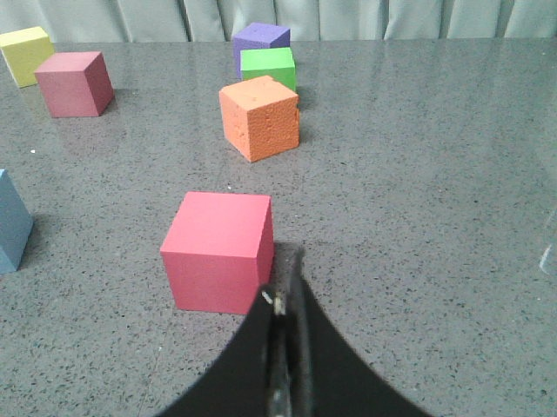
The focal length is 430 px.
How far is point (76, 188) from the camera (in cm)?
42.2
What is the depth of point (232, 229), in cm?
28.0
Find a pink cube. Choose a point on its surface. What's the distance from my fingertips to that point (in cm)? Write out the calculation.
Where the fingertips would meet: at (286, 315), depth ≈ 11.7 cm
Pink cube: at (218, 249), depth ≈ 26.6 cm
Forward = object depth − fingertip depth = 26.6 − 11.7 = 14.9 cm
Right of the fingertips ≈ -3.9 cm
Down from the fingertips ≈ 0.0 cm
Total distance = √(forward² + right² + down²) = √(14.9² + (-3.9)² + 0.0²) = 15.4 cm
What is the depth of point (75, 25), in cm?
74.5
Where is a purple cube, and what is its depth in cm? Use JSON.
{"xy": [259, 35], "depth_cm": 57.2}
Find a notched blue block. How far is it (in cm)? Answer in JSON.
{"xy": [16, 221], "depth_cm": 35.3}
